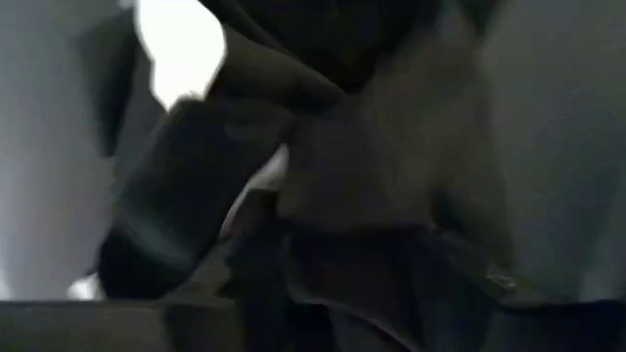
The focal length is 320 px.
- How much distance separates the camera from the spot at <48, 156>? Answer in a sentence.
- The range from the camera to the spot at <48, 156> is 0.150m.
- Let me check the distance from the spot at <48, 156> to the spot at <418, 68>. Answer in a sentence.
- The real-world distance between the spot at <48, 156> and the spot at <418, 68> is approximately 0.177m.
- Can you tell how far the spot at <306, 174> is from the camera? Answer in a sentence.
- The depth of the spot at <306, 174> is 0.133m.
